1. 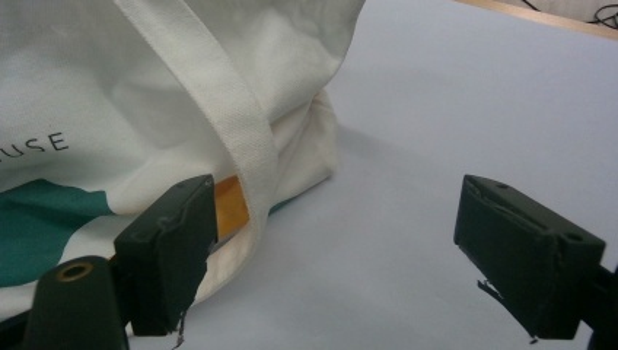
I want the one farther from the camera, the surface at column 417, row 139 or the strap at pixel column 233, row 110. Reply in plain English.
Farther: the surface at column 417, row 139
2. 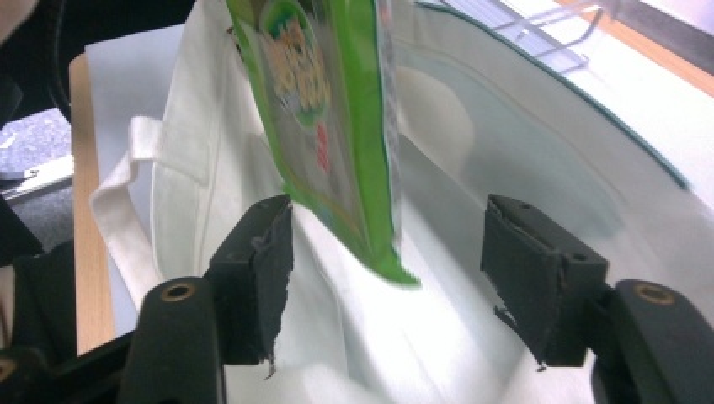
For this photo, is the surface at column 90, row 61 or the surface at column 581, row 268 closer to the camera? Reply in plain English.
the surface at column 581, row 268
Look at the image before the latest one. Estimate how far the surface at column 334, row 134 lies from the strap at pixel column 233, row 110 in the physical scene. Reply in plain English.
About 9.5 cm apart.
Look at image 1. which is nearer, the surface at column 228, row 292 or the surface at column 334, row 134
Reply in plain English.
That would be the surface at column 228, row 292.
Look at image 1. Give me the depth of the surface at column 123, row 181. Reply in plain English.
About 18.4 cm from the camera.
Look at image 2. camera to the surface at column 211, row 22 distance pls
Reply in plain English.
23.6 cm.
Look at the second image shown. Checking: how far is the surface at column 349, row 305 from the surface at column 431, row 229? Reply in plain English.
They're about 7.7 cm apart.
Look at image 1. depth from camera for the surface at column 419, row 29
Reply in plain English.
Close to 29.7 cm.
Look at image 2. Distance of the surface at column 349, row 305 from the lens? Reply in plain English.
About 22.5 cm from the camera.
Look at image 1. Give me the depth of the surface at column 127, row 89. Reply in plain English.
I'd say 17.7 cm.
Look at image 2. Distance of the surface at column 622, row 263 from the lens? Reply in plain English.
16.7 cm, roughly.
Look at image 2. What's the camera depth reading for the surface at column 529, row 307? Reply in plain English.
The depth is 7.9 cm.
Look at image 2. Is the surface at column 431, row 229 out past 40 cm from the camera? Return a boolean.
false
